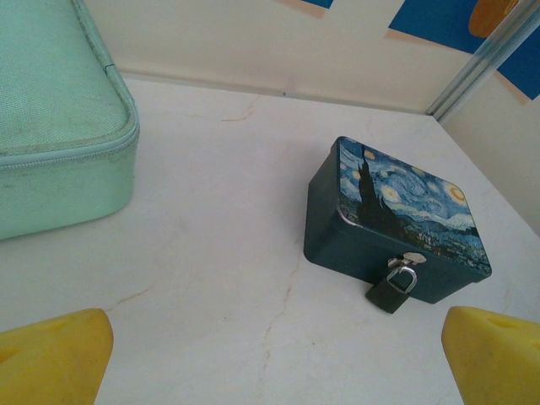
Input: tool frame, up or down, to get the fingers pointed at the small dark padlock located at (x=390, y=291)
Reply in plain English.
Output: For pointing at the small dark padlock located at (x=390, y=291), the required vertical shift in the gripper frame is down.
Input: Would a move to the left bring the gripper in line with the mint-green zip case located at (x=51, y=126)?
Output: Yes.
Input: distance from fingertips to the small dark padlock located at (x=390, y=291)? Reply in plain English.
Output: It measures 263 mm.
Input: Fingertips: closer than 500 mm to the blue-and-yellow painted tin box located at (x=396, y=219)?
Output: Yes.
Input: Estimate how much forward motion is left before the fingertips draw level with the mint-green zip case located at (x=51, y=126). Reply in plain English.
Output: 138 mm along the approach axis.
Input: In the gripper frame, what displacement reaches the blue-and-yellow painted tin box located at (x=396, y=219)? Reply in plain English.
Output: It's 117 mm right, 79 mm down and 207 mm forward in the gripper's frame.
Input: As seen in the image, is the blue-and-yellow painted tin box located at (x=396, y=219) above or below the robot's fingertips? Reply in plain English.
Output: In the image, the blue-and-yellow painted tin box located at (x=396, y=219) is above the robot's fingertips.
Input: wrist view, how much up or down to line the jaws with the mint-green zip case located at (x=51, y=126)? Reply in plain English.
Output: 25 mm up relative to the gripper axis.
